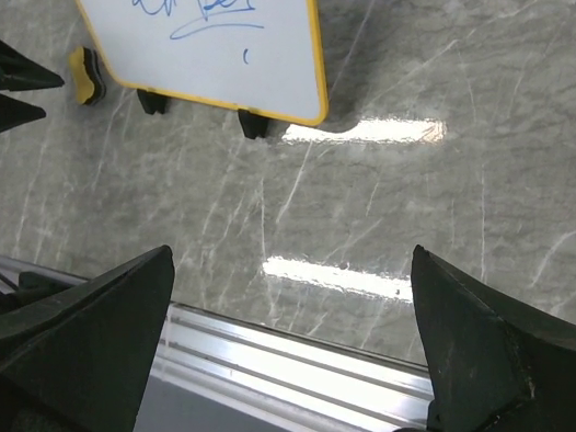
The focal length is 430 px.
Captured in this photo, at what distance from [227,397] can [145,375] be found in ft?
1.203

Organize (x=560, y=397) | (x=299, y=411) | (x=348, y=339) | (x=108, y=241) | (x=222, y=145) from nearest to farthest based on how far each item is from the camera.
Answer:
(x=560, y=397) → (x=348, y=339) → (x=299, y=411) → (x=222, y=145) → (x=108, y=241)

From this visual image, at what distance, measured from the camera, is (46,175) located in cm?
63.6

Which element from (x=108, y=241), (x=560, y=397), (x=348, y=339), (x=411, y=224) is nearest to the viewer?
(x=560, y=397)

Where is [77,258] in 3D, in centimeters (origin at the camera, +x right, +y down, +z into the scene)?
(-28.9, 5.8, 60.2)

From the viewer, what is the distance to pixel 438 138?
34.2cm

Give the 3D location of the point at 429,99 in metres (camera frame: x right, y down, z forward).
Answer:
(0.116, -0.095, 0.344)

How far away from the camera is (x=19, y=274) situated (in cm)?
67.1

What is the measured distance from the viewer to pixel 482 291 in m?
0.100

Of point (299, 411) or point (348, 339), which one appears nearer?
point (348, 339)

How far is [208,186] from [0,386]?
0.409 meters

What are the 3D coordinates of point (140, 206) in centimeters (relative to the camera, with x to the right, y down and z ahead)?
(-17.9, -1.2, 53.0)

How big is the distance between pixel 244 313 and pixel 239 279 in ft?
0.116

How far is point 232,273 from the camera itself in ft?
1.502

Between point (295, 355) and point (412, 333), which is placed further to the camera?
point (295, 355)

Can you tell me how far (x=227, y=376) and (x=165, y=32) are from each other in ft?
1.157

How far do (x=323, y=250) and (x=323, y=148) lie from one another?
94 mm

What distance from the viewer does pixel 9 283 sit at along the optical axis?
67.9cm

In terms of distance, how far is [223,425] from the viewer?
1.535 feet

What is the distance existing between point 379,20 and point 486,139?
5.51 inches

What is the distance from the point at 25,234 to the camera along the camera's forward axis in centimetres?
66.9

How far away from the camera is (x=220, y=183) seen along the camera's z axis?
463 mm

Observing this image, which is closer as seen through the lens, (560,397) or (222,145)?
(560,397)
